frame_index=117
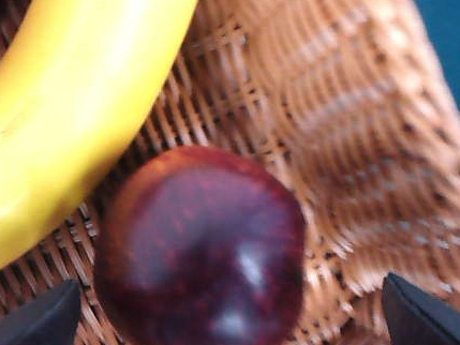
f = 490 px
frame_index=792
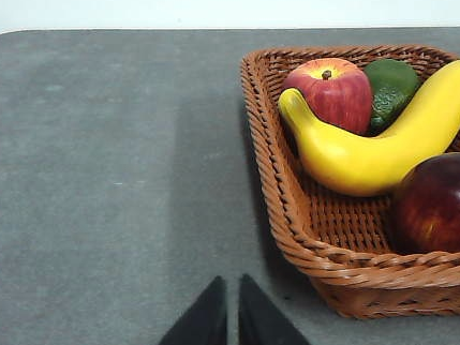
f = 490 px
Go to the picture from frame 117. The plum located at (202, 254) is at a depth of 0.114 m.
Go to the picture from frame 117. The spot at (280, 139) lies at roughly 0.176 m from the camera.
